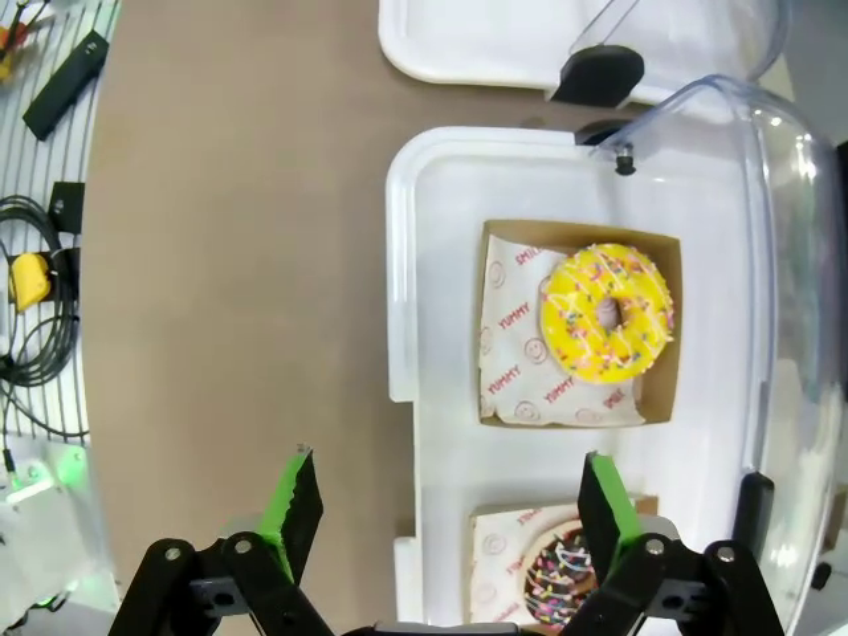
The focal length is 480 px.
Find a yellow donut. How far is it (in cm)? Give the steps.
Location: (611, 270)
Opposite edges: (606, 244), (606, 382)
Size in the image = 382 − 244 = 138 px
Real size ≈ 9.2 cm
Distance = focal length × real size ÷ size in the image = 480 × 9.2 ÷ 138 = 32.0 cm
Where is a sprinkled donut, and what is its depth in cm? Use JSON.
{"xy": [558, 575], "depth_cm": 29.9}
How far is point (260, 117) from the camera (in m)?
0.31
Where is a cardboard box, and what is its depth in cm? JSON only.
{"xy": [546, 235], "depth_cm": 31.0}
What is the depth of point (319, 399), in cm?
32.8
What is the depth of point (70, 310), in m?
0.44
